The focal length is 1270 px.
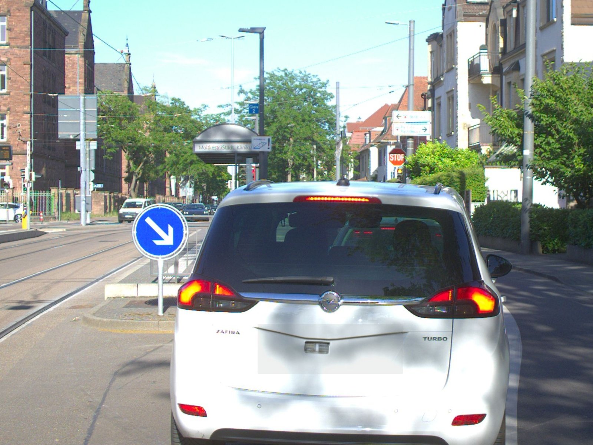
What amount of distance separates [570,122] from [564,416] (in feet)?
85.2

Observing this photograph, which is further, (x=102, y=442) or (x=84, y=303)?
(x=84, y=303)

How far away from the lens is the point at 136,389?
10.1m

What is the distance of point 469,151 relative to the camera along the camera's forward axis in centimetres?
5939

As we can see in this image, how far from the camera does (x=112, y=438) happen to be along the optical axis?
8.06 metres

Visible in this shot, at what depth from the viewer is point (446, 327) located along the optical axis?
621 cm

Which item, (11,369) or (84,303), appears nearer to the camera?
(11,369)

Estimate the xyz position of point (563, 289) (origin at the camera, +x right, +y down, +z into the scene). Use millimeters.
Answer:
(4805, 1188, 22756)

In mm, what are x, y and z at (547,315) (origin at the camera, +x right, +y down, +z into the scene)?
(3459, 1274, 17411)

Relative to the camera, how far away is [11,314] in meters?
17.0

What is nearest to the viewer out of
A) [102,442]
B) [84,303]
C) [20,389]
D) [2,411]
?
[102,442]

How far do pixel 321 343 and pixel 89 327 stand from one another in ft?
29.6

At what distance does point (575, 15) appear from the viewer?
49.3m

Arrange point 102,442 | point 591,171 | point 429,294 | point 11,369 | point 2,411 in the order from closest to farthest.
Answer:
point 429,294 → point 102,442 → point 2,411 → point 11,369 → point 591,171

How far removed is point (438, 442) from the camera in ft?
20.0

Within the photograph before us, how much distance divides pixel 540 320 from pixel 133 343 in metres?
5.96

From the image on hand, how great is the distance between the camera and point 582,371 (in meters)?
12.0

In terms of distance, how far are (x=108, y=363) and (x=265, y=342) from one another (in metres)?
5.73

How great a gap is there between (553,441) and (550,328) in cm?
755

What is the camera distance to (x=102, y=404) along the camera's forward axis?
953cm

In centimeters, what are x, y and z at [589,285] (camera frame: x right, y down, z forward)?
(544, 116, 2347)

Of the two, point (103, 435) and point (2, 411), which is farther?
point (2, 411)

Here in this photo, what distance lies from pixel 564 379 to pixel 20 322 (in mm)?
7328
